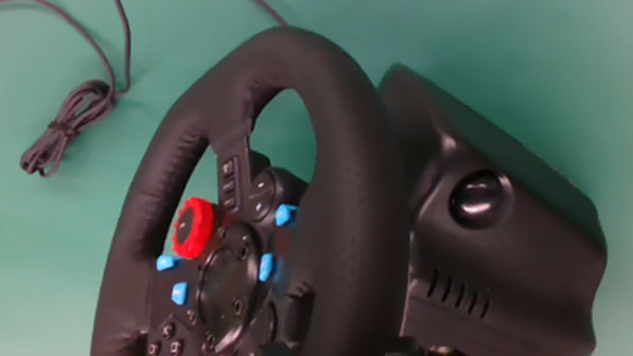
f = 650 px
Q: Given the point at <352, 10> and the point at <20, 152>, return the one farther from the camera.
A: the point at <20, 152>
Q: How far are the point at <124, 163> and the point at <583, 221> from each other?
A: 360 mm
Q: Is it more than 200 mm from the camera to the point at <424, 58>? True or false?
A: true
